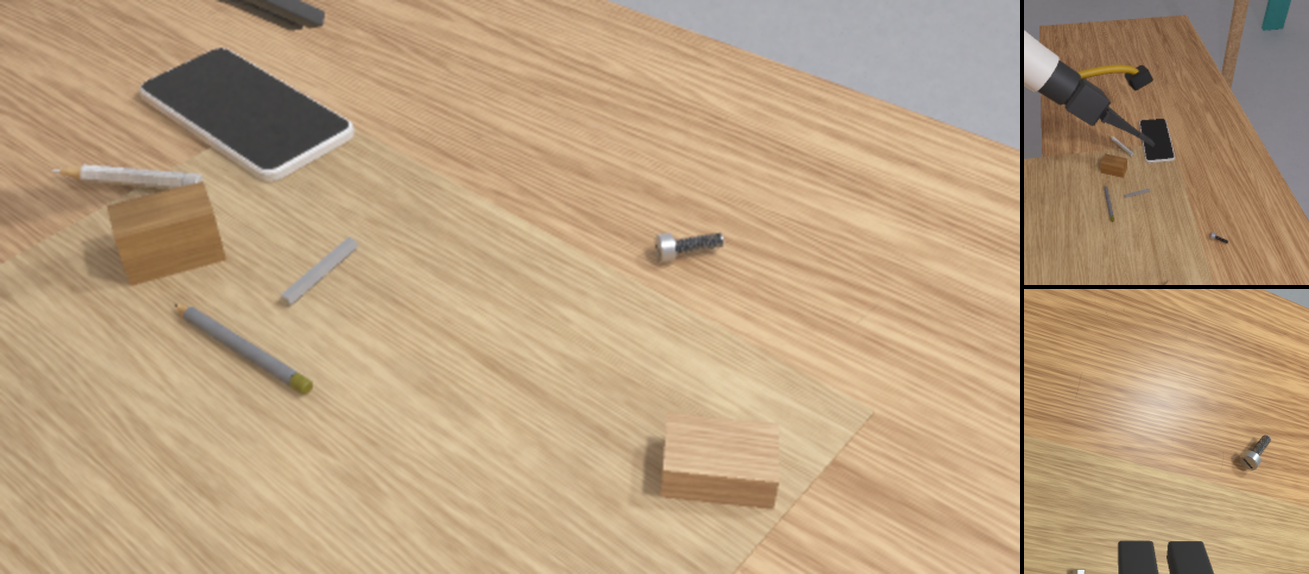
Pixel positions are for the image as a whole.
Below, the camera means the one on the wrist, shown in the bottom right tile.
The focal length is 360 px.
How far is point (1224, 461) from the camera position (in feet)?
1.00

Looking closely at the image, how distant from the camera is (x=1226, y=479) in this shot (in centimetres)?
30.0

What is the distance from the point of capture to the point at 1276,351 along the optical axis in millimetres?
387

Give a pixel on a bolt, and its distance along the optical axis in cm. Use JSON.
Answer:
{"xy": [1253, 456], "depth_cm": 30.2}

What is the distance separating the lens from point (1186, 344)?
326mm

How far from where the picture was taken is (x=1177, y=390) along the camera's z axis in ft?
0.99

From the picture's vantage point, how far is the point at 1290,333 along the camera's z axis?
0.41m
